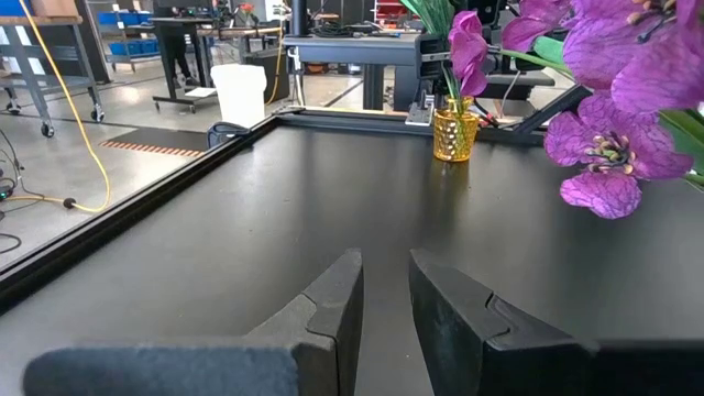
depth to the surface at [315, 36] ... 109.6 cm.
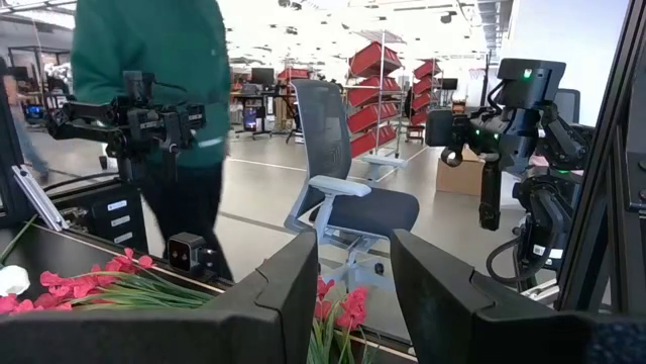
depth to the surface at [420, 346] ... 8.2 cm.
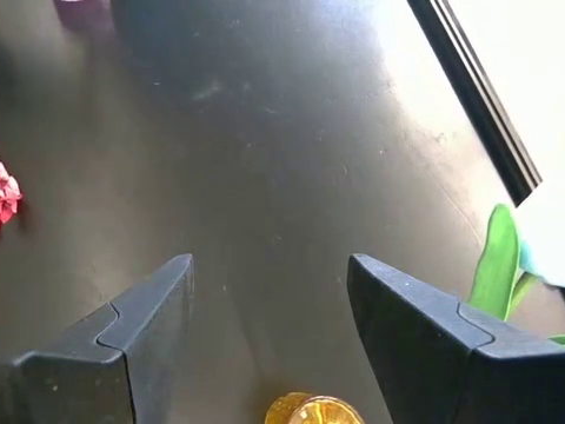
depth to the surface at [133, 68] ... 42.1 cm.
